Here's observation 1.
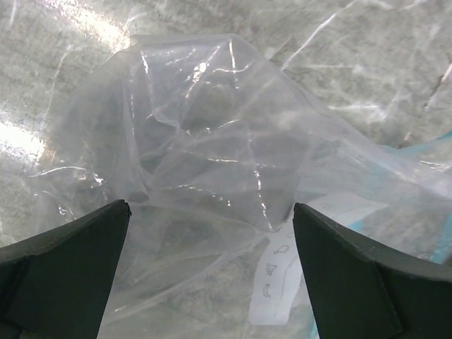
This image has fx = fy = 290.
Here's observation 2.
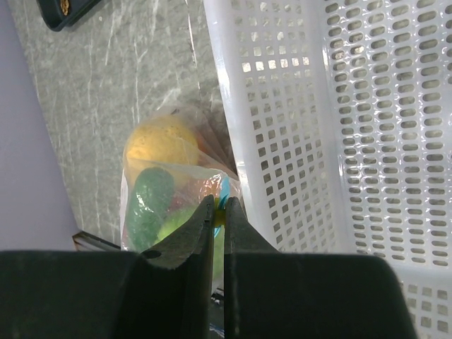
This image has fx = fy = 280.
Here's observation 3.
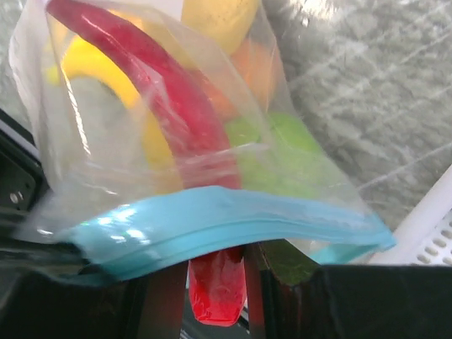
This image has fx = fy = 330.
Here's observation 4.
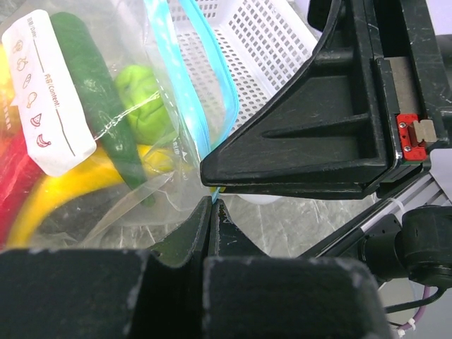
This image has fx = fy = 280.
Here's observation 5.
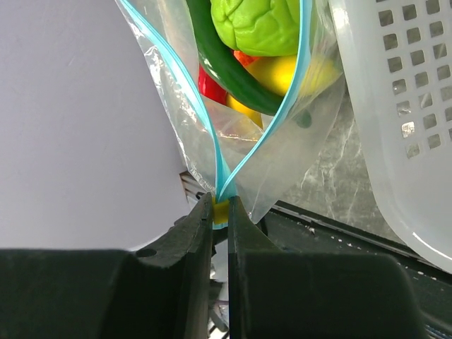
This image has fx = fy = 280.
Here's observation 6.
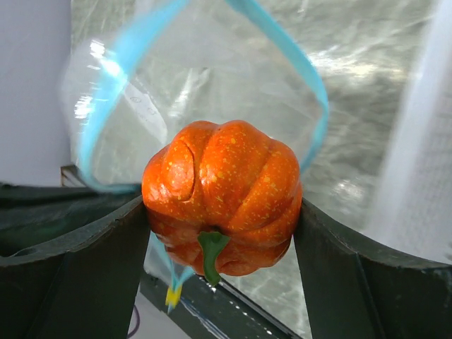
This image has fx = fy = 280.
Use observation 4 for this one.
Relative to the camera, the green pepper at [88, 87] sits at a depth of 155 mm.
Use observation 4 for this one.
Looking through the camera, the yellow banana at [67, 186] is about 152 mm away.
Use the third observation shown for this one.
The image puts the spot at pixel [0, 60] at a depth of 363 mm.
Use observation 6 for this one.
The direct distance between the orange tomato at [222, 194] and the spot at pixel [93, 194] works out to 99 mm.
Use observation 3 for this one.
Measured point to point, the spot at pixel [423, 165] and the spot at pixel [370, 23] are 117 mm apart.
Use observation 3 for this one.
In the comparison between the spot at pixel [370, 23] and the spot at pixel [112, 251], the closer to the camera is the spot at pixel [112, 251].
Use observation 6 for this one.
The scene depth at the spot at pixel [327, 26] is 255 mm.
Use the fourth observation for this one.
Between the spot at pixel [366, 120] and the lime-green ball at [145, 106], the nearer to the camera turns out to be the spot at pixel [366, 120].
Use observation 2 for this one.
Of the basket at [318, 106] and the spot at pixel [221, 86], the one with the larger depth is the basket at [318, 106].
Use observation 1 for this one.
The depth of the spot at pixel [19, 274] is 70 mm.
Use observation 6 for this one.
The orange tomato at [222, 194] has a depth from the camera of 108 mm.
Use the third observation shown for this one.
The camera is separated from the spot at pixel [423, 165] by 258 mm.
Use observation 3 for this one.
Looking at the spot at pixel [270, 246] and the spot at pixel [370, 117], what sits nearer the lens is the spot at pixel [270, 246].
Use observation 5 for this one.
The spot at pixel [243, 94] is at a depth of 186 mm.
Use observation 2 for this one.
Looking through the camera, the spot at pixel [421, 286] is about 239 mm away.
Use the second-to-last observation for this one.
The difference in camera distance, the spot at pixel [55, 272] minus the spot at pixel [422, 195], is -101 mm.
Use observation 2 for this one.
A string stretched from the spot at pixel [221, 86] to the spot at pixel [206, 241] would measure 129 mm.
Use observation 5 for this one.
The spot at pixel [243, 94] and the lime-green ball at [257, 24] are 45 mm apart.
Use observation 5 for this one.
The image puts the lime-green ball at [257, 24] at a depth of 154 mm.
